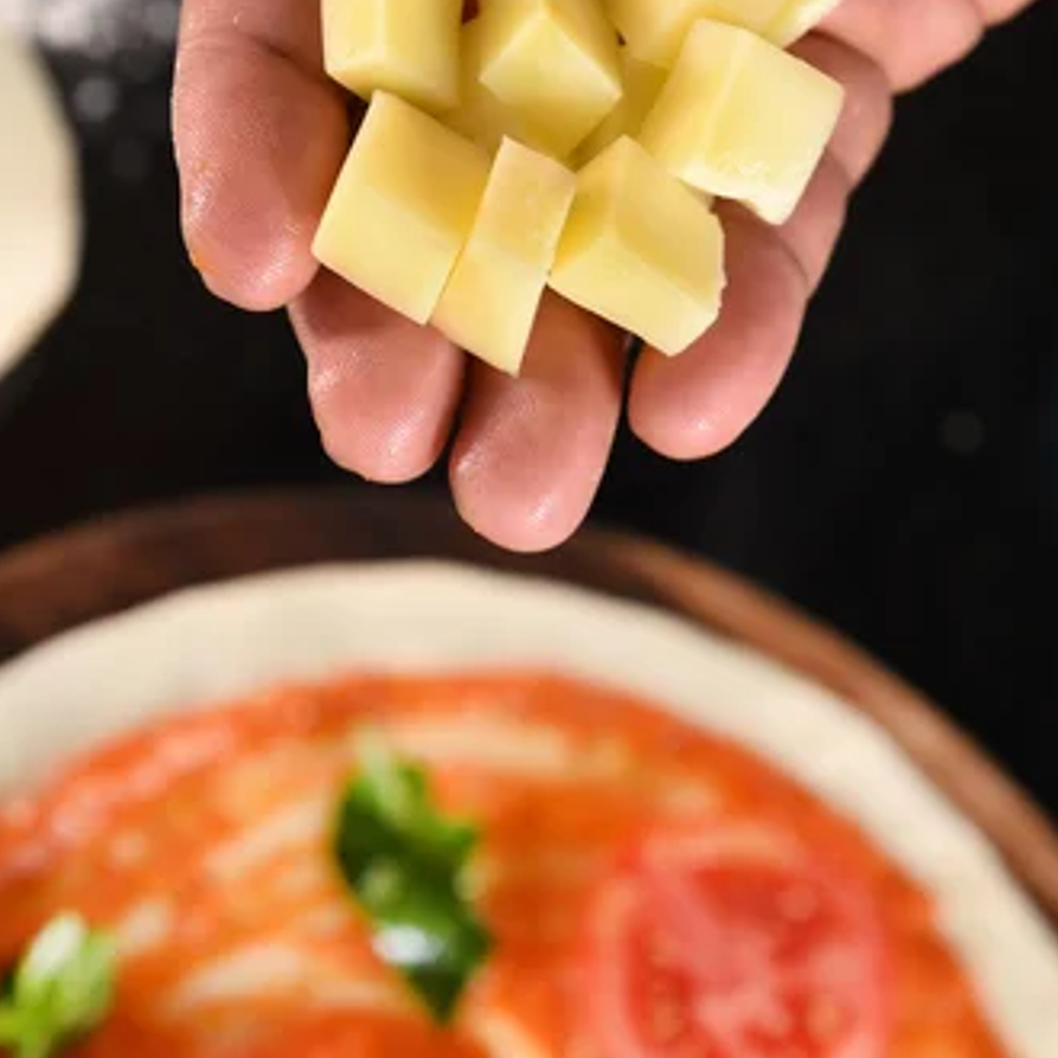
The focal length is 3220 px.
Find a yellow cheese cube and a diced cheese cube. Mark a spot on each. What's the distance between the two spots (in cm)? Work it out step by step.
Yellow cheese cube: at (546, 40), depth ~ 44.3 cm
Diced cheese cube: at (508, 258), depth ~ 43.1 cm
Offset in the image plane ~ 3.2 cm
Depth offset = 44.3 - 43.1 = 1.2 cm
Distance = sqrt(offset in the image plane**2 + depth offset**2) = sqrt(3.2**2 + 1.2**2) = 3.4 cm
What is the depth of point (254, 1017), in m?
0.53
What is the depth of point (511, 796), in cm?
55.9
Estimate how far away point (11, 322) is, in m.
0.57
